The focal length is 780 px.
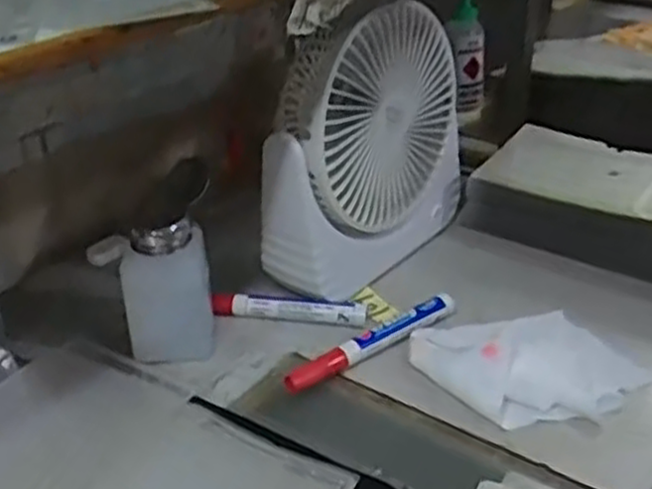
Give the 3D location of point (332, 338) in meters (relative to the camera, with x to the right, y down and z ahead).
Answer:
(0.005, 0.068, 0.561)

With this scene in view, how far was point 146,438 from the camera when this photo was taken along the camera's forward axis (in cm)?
45.4

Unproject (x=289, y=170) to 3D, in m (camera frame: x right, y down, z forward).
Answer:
(-0.025, -0.051, 0.536)

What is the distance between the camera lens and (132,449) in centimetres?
44.5

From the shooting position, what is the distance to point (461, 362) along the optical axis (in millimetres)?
508

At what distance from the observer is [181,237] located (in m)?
0.511

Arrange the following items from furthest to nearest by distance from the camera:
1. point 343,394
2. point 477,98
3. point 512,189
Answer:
point 477,98, point 512,189, point 343,394

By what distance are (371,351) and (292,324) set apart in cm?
6.8

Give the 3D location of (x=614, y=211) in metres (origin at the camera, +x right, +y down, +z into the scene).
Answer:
(0.224, -0.025, 0.604)

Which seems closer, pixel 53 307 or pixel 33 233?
pixel 53 307

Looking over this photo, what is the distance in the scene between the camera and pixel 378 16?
522mm

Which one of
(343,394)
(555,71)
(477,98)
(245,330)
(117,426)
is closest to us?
(117,426)

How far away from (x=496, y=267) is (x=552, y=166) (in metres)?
0.102

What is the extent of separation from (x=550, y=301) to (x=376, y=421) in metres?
0.190

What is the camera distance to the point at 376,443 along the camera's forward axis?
0.471 metres

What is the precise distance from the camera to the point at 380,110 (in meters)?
0.565

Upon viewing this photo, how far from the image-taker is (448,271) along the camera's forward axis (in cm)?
63.7

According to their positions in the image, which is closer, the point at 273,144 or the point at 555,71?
the point at 273,144

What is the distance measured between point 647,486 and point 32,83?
37.3 centimetres

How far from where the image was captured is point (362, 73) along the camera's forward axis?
1.757 feet

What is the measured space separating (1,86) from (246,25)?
142 millimetres

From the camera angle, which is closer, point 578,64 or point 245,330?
point 245,330

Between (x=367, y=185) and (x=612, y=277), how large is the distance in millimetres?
215
